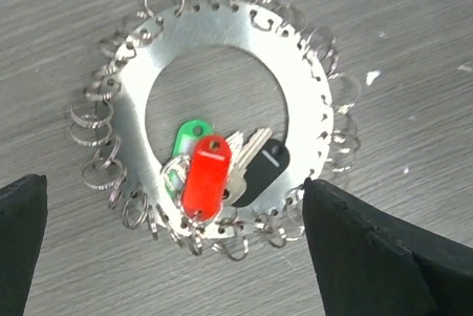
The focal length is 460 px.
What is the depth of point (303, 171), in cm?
27.6
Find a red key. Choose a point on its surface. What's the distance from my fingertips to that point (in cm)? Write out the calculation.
Where the fingertips would meet: pixel (173, 185), depth ≈ 14.9 cm
Red key: pixel (210, 160), depth ≈ 26.0 cm
Ahead = object depth − fingertip depth = 26.0 − 14.9 = 11.1 cm
Right of the fingertips ≈ 1.9 cm
Down from the fingertips ≈ -0.1 cm
Total distance = √(ahead² + right² + down²) = √(11.1² + 1.9² + (-0.1)²) = 11.3 cm
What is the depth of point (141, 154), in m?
0.263
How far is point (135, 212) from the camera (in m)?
0.263
